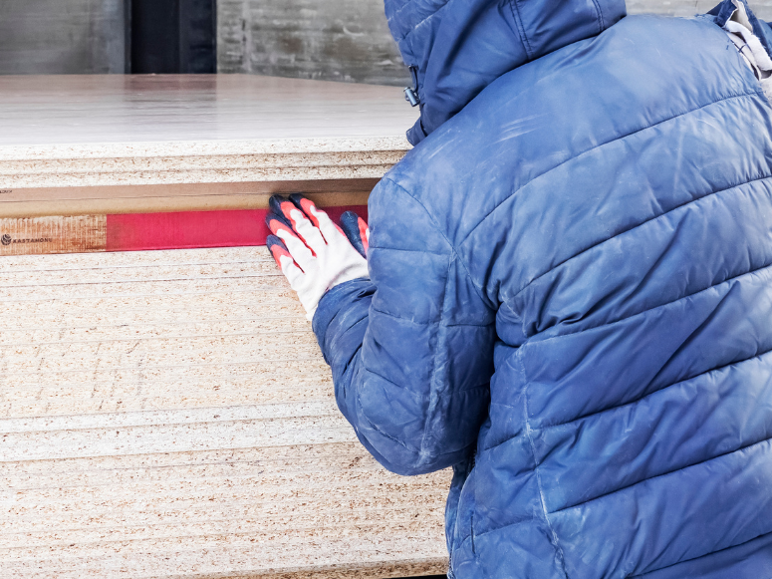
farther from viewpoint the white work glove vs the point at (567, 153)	white work glove
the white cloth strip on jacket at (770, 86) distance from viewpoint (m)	1.5
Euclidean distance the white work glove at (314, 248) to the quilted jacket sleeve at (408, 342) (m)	0.3
